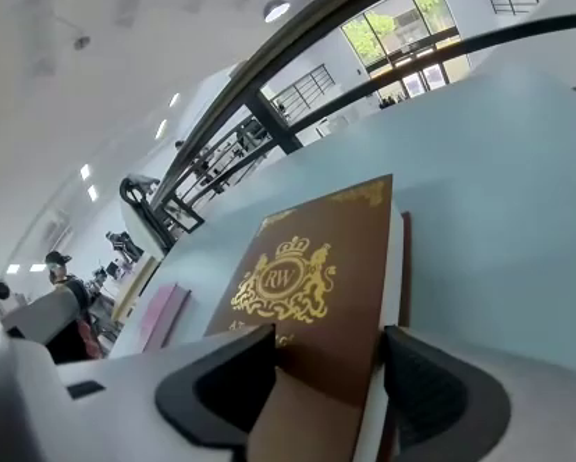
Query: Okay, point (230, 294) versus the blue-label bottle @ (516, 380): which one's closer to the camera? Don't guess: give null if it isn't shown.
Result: null
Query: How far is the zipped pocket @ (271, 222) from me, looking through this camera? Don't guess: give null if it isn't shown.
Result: null
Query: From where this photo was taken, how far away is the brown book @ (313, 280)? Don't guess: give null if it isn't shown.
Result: Maybe 5 inches.
